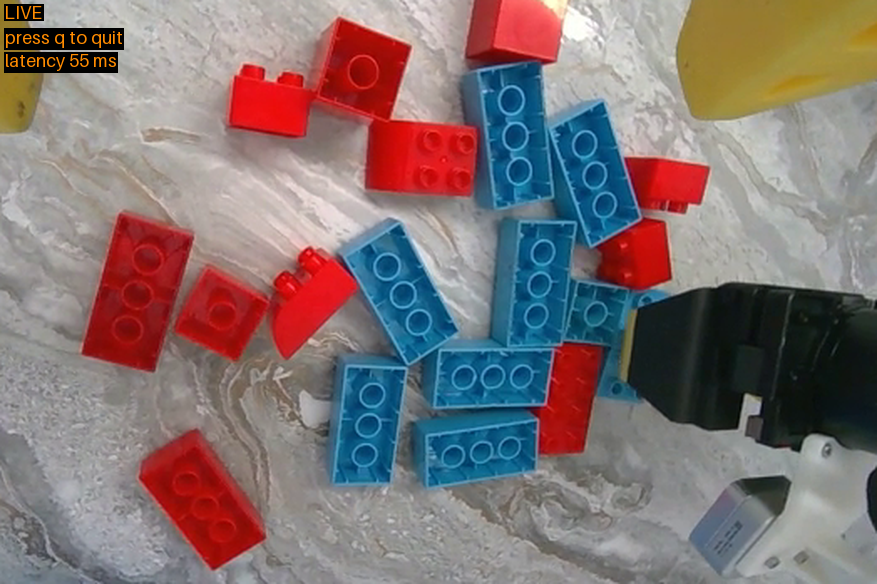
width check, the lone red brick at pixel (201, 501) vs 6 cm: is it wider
No

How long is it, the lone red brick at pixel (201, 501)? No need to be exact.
7 cm

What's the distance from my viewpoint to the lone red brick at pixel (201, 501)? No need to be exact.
32 cm

